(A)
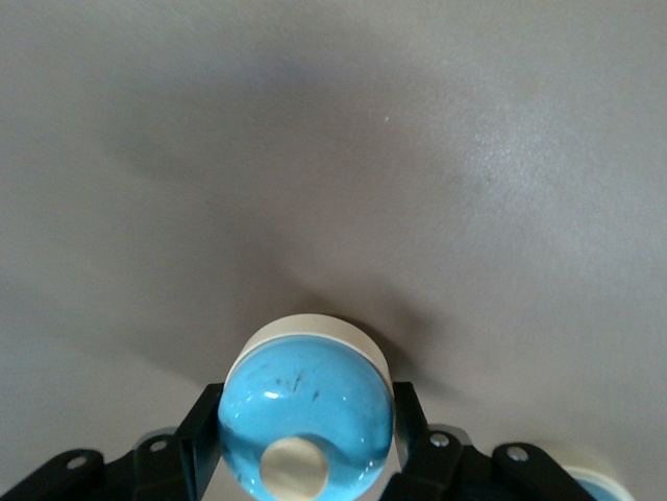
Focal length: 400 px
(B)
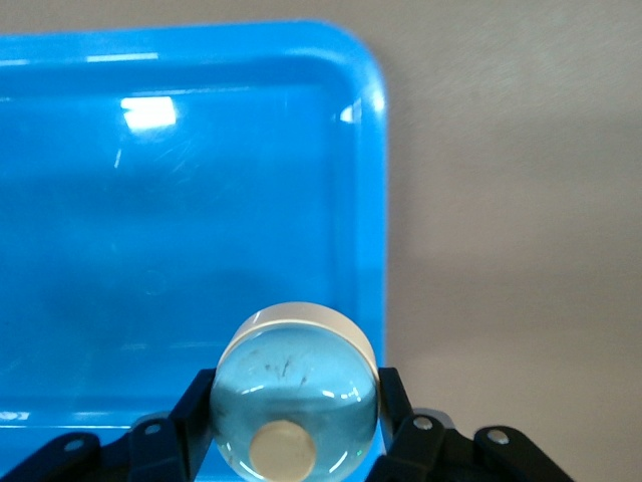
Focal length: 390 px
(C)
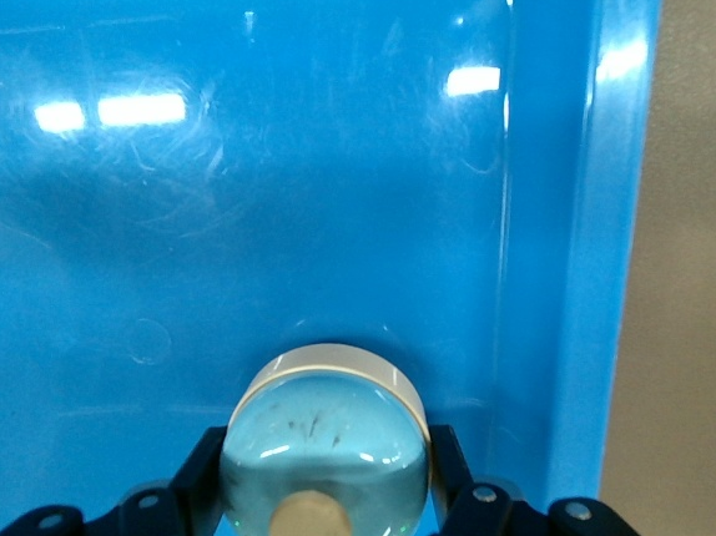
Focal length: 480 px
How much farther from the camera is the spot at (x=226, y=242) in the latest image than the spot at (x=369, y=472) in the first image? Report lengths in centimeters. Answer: 3.0 centimeters.
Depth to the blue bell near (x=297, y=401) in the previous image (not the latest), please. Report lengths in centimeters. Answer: 11.9 centimeters.
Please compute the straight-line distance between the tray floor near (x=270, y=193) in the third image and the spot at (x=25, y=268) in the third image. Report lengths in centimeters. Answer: 8.7 centimeters.
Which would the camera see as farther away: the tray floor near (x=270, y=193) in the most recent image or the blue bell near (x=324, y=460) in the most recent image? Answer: The tray floor.
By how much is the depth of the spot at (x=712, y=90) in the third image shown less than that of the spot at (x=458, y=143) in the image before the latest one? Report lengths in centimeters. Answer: 7.5 centimeters.
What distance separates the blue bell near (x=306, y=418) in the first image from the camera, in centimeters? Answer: 11.4 centimeters.
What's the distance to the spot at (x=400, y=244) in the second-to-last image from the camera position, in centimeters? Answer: 22.5 centimeters.
